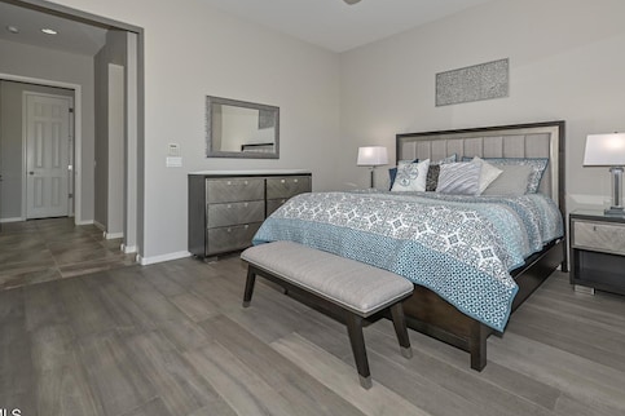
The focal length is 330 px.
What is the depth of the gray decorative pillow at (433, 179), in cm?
364.2
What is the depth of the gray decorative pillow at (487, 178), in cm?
328.5
